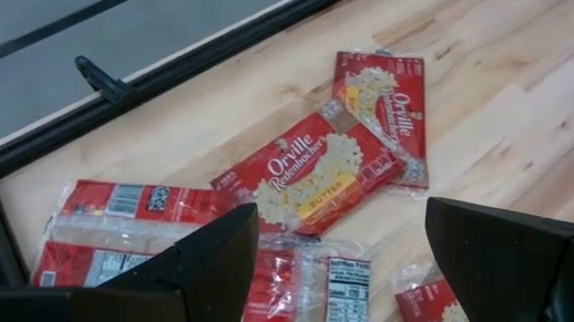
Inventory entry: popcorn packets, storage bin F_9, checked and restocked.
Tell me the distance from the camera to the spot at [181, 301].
It's roughly 0.064 m from the lens.
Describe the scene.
Several red Orville Redenbacher's packets in clear wrapping lie on a light wood surface. Two black gripper fingers reach in from the bottom of the view. A grey surface with a black edge is at the upper left.
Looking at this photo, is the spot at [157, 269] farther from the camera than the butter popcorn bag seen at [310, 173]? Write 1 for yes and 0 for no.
0
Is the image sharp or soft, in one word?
Soft
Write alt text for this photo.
Red snack packets lie scattered on a light wood surface, with dark gripper fingers in the foreground.
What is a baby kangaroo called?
A joey
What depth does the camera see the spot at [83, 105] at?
0.373 m, roughly.
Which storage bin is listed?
The listed storage bin is F_9.
